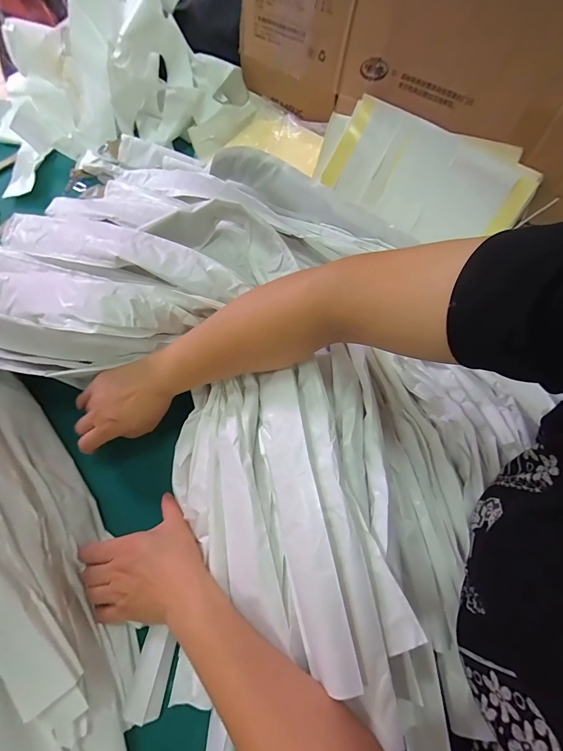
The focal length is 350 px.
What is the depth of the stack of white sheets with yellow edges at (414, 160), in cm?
49.7
